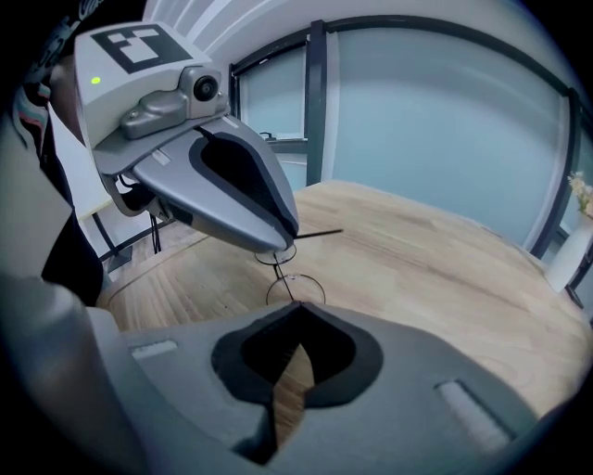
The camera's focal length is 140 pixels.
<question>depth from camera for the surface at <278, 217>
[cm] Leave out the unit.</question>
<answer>11.0</answer>
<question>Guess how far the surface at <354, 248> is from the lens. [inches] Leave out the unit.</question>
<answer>8.6</answer>
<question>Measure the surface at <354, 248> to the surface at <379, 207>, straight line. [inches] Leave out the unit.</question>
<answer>8.7</answer>
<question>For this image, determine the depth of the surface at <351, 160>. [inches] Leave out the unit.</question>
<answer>33.1</answer>
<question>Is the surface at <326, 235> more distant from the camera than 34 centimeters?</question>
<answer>nope</answer>
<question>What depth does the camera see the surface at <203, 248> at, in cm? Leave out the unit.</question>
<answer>20.3</answer>
